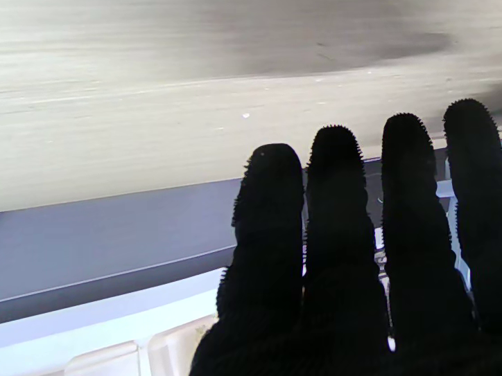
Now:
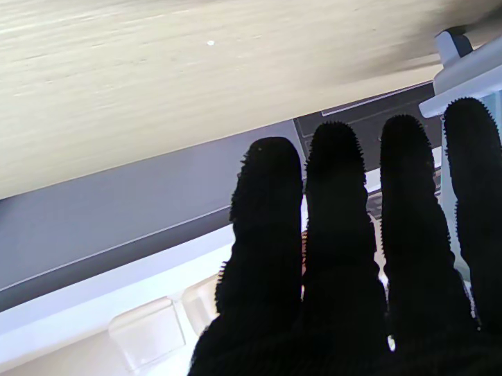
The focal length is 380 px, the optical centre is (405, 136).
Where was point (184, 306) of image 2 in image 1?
[148, 354]
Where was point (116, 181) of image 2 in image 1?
[108, 211]
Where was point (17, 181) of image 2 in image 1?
[11, 202]
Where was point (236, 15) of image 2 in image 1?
[277, 99]
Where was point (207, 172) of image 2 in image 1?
[202, 212]
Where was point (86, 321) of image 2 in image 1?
[43, 357]
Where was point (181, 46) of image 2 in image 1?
[217, 116]
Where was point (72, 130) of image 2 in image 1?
[85, 168]
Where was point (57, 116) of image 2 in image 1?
[77, 158]
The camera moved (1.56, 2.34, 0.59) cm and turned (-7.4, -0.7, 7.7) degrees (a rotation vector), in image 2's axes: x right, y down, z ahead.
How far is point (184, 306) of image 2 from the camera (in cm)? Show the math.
In image 1: (148, 354)
Lens distortion: small
Without the rotation = (148, 354) rotated by (7.4, 0.7, -7.7) degrees = (197, 321)
Parallax in y = 321 - 306 = 15 px
Pixels from centre = 321 - 136 = 185 px
Depth = (focal length × move down - pixels from centre × move ahead) / parallax = (380 × 2.34 - 185 × 0.59) / 15 = (889.2 - 109.15) / 15 = 780.05 / 15 = 52.0 cm
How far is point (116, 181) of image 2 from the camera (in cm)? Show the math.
In image 1: (108, 211)
Lens distortion: small
Without the rotation = (108, 211) rotated by (7.4, 0.7, -7.7) degrees = (131, 198)
Parallax in y = 198 - 181 = 17 px
Pixels from centre = 198 - 136 = 62 px
Depth = (focal length × move down - pixels from centre × move ahead) / parallax = (380 × 2.34 - 62 × 0.59) / 17 = (889.2 - 36.58) / 17 = 852.62 / 17 = 50.2 cm
